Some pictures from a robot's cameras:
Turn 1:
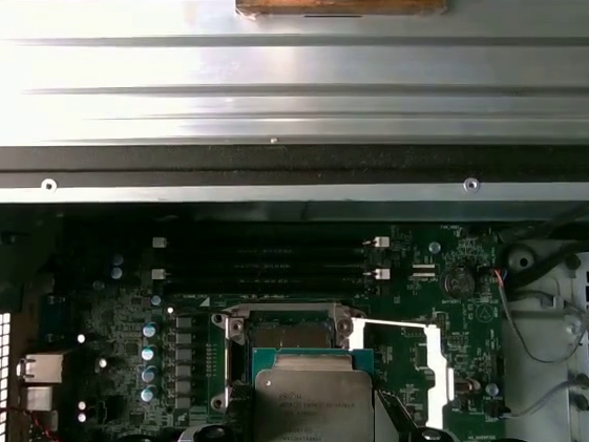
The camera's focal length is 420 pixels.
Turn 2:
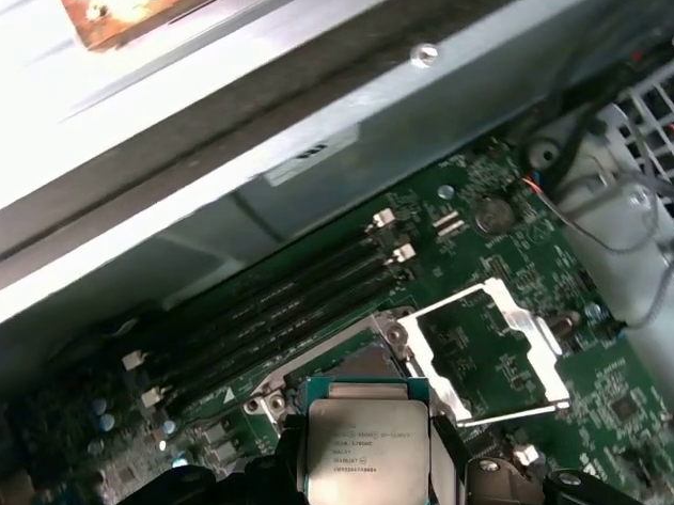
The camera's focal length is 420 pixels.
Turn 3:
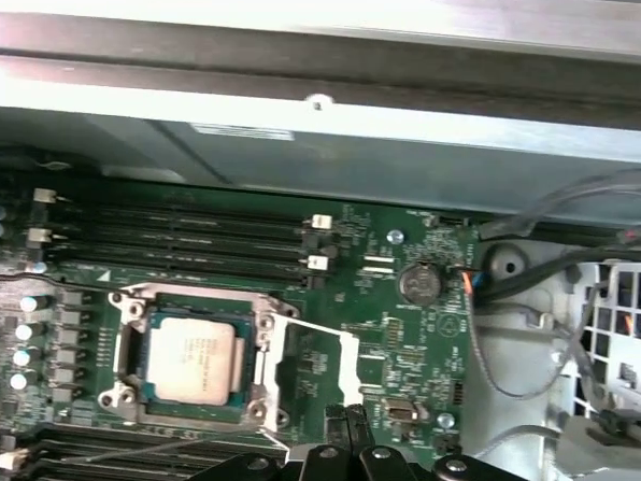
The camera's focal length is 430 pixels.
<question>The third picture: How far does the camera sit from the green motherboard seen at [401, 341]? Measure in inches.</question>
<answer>8.9 in from the camera.</answer>
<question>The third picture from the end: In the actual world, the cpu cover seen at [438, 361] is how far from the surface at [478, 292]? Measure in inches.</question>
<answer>About 3.0 in, straight-line.</answer>
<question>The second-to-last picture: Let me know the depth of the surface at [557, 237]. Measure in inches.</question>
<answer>It's 9.0 in away.</answer>
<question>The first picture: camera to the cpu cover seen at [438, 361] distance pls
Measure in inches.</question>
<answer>The camera is 9.0 in from the cpu cover seen at [438, 361].</answer>
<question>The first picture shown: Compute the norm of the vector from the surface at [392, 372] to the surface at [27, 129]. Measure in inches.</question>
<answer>12.5 in</answer>
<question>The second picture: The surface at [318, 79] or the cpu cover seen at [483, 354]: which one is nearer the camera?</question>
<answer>The surface at [318, 79], I think.</answer>
